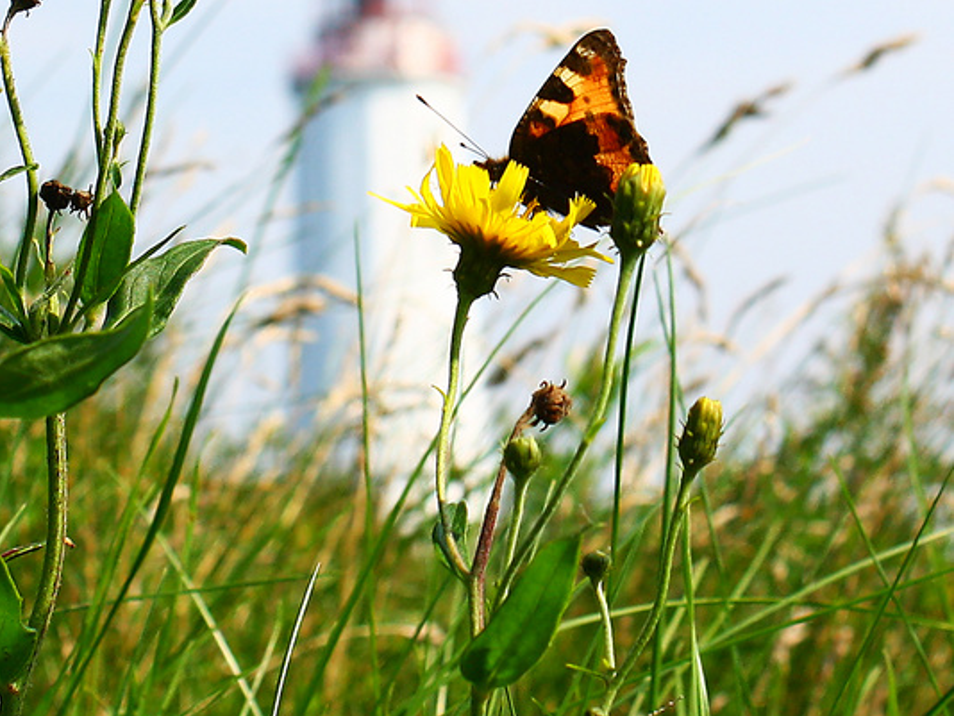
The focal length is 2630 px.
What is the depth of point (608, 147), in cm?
43.7
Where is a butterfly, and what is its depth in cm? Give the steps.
Pixel: (579, 133)
Endpoints: (554, 213), (604, 27)
Size in pixels = √((604 − 554)² + (213 − 27)²) = 193 px
True size ≈ 3.2 cm
Distance = focal length × true size / size in pixels = 2630 × 3.2 / 193 = 43.6 cm
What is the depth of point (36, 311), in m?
0.369
